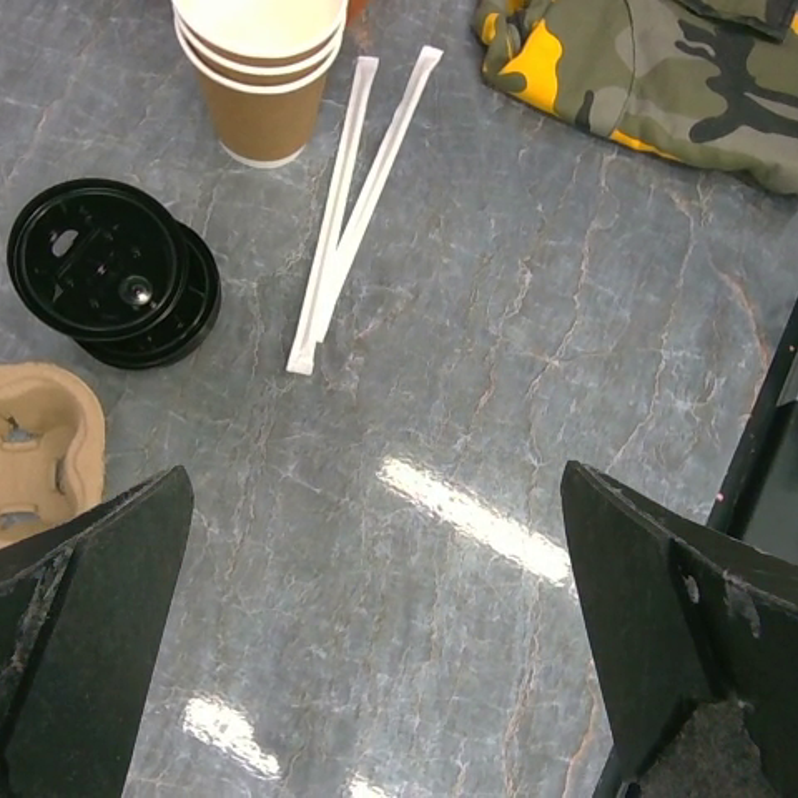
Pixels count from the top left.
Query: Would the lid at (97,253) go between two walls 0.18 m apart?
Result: Yes
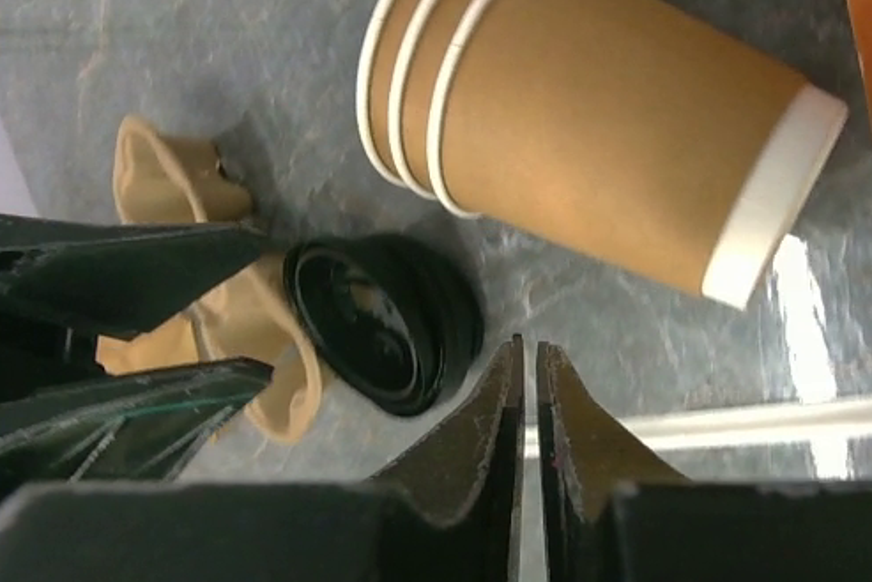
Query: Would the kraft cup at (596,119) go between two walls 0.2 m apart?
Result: Yes
